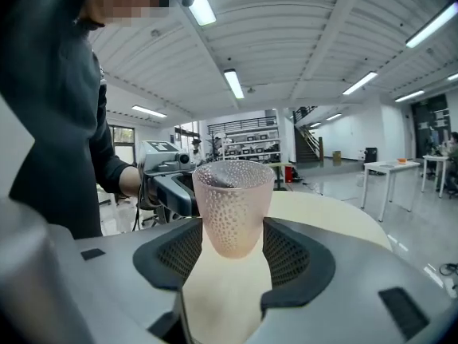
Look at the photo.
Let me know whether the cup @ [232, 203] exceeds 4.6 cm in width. Yes.
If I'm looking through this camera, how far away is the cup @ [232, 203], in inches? It's 3.7 in away.
